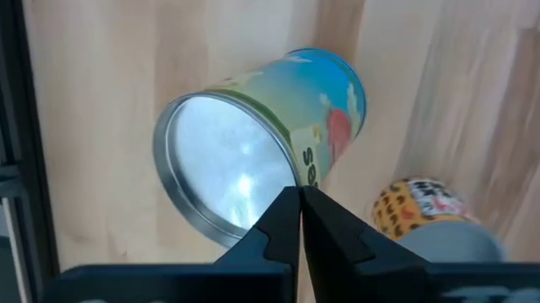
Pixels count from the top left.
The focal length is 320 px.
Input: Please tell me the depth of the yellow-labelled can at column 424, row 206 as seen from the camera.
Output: 18.8 centimetres from the camera.
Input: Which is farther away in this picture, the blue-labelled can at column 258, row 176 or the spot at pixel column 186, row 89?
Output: the spot at pixel column 186, row 89
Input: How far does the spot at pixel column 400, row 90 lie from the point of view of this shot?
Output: It's roughly 20.3 centimetres from the lens.
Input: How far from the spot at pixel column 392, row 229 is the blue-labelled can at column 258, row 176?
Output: I'd say 11.4 centimetres.
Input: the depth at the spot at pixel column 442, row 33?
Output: The camera is 18.9 centimetres from the spot at pixel column 442, row 33.
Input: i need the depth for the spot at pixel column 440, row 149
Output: About 21.3 centimetres from the camera.
